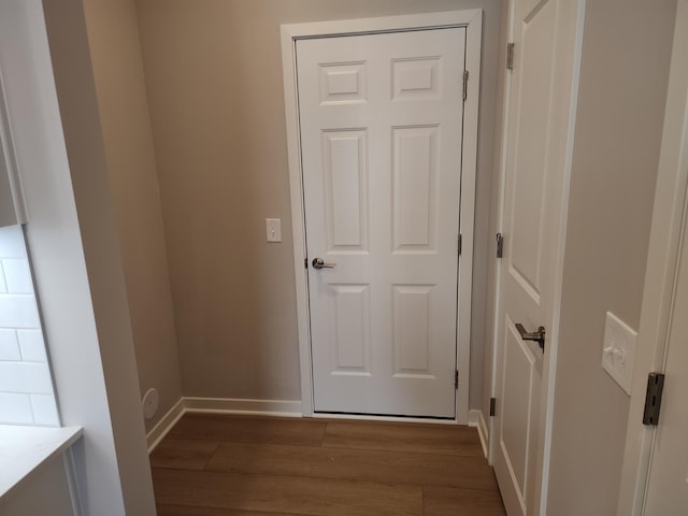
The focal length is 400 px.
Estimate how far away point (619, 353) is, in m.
0.779
